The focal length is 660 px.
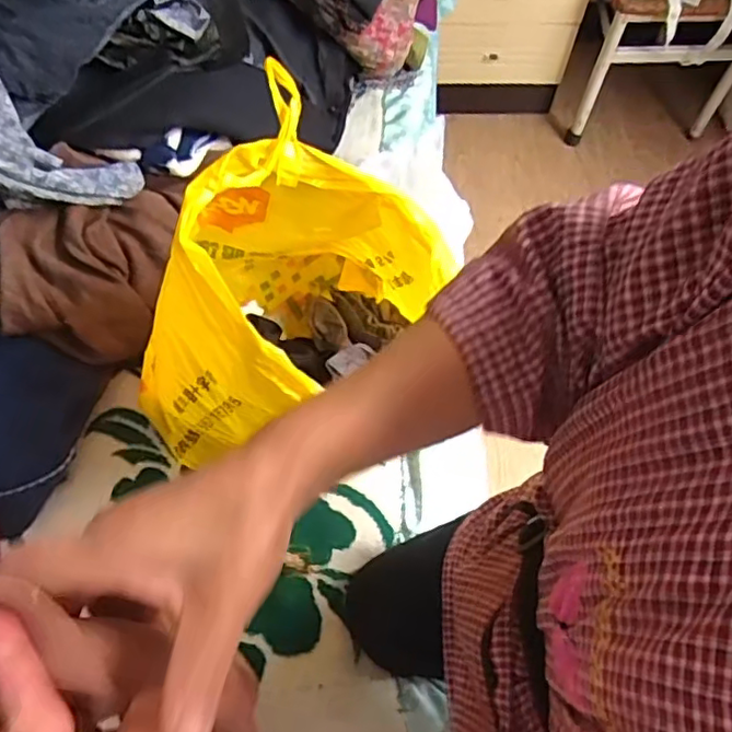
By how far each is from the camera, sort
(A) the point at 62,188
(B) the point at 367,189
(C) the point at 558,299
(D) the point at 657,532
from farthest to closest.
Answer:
(A) the point at 62,188 > (B) the point at 367,189 > (C) the point at 558,299 > (D) the point at 657,532

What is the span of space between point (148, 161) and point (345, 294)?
0.312 m

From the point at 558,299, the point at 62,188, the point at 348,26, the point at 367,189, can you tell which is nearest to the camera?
the point at 558,299

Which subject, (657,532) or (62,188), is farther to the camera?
(62,188)

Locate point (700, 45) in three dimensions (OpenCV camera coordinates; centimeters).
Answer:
(78.4, -74.5, 153.3)

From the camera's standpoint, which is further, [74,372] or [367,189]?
[74,372]

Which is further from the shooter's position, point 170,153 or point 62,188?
point 170,153

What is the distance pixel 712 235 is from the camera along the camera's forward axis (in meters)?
0.267

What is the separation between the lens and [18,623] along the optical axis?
0.833 ft

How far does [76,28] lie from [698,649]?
0.818 metres

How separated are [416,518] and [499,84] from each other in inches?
51.75

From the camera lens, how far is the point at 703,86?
1.626 metres

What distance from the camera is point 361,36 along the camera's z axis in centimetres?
107.5

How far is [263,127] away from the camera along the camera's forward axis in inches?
37.25

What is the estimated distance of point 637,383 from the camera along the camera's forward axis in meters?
0.284

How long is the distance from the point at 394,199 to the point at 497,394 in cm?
38.3

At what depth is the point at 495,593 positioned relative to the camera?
462mm

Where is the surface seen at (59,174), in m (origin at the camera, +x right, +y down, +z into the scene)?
(-0.362, -0.226, 0.797)

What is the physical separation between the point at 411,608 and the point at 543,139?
1.455 metres

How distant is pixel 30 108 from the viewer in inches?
30.85

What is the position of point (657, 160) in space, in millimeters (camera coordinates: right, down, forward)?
(800, -560, 1791)

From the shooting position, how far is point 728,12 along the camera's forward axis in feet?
4.862

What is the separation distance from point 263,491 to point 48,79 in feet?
2.244
